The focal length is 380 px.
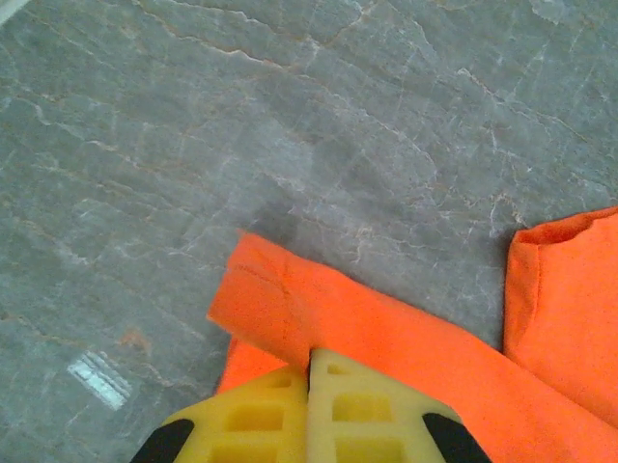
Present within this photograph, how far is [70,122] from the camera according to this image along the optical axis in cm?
20.8

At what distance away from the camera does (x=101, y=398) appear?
0.21 m

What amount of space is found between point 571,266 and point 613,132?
91 millimetres

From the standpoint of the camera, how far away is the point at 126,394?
21.3 centimetres

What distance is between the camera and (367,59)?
22.3cm

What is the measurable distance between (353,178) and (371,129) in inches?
1.22

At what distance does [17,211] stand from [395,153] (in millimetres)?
215

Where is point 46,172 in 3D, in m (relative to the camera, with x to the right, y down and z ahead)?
(-0.142, -0.033, 0.207)

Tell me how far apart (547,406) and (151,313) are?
247mm

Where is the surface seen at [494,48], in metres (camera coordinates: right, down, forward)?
(0.117, -0.113, 0.231)

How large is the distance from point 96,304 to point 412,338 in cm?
18.2

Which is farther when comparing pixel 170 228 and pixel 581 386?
pixel 581 386

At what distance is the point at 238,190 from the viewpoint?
0.22 m

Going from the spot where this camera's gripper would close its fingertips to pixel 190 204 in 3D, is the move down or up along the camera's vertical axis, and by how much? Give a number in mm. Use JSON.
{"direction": "up", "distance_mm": 51}

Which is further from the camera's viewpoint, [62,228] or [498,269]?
[498,269]

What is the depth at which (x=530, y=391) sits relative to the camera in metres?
0.24

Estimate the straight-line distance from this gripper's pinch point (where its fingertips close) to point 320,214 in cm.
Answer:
13.6

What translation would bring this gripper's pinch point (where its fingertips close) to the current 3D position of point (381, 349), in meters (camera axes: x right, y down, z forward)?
(0.044, 0.034, 0.128)

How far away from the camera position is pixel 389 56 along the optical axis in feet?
0.74

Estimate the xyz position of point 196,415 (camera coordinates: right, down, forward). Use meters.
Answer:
(-0.019, 0.032, 0.065)

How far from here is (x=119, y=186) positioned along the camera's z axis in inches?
8.31

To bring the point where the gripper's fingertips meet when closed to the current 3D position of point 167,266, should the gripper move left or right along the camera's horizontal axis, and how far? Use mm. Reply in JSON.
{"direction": "left", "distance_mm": 79}

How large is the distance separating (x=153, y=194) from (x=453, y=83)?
18.9 centimetres

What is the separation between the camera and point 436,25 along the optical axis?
22.7 centimetres
